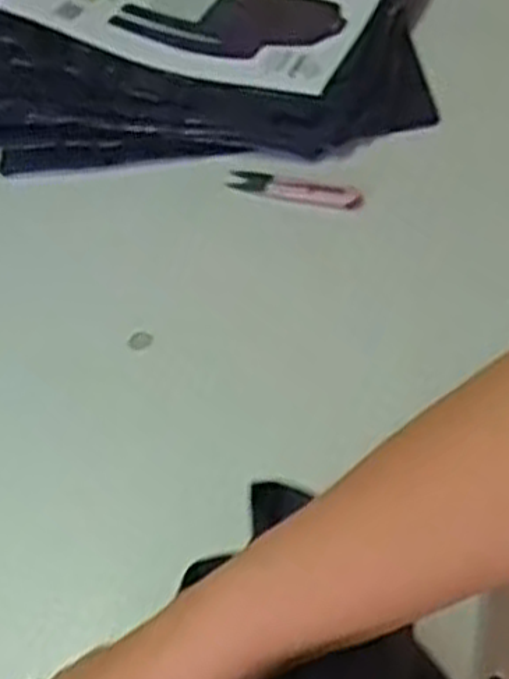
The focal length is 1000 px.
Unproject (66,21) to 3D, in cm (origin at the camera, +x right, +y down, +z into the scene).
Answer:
(-15.2, -26.0, 84.5)

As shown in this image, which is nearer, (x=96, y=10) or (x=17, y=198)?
(x=17, y=198)

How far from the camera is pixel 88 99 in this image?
0.796 m

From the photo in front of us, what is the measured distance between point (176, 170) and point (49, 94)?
0.434ft

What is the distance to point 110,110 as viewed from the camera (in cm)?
78.9

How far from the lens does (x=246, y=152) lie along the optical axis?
2.509ft

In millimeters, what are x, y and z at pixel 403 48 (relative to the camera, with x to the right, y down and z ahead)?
(123, -238, 817)

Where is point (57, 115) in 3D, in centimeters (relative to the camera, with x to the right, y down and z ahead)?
(-15.0, -17.2, 79.3)

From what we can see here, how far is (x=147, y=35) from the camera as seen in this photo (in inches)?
33.15

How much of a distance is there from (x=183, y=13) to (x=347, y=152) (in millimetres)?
211

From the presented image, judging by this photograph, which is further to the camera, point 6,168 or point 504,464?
point 6,168

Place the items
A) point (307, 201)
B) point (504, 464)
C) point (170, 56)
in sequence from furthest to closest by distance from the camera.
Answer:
point (170, 56)
point (307, 201)
point (504, 464)

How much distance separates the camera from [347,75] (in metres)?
0.785

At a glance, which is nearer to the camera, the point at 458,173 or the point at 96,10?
the point at 458,173

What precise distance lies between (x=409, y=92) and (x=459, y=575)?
549 mm

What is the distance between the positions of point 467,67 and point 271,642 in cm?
56.3

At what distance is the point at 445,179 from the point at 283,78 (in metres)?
0.156

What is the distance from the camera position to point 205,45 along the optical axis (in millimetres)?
840

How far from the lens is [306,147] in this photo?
2.497ft

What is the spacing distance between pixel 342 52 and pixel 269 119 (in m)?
0.081

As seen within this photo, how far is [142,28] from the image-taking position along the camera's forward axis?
0.848 metres

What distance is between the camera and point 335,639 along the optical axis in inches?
13.13

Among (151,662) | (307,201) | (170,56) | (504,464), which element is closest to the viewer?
(504,464)
